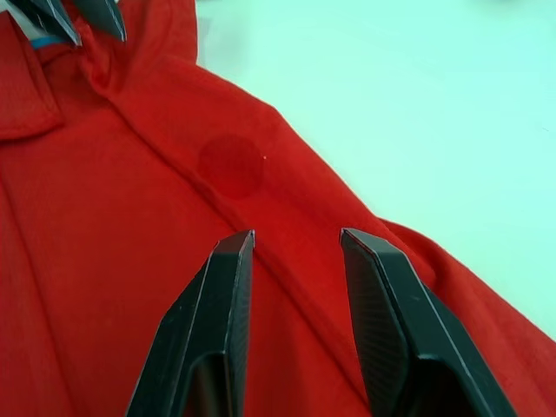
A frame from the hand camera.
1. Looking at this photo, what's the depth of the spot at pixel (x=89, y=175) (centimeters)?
18.8
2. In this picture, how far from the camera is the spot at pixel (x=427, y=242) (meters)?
0.161
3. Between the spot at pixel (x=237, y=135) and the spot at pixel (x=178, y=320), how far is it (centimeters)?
13.7
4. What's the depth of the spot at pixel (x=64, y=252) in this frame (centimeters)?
16.0
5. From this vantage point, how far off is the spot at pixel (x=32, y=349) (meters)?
0.133
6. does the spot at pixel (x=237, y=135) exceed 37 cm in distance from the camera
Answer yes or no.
no
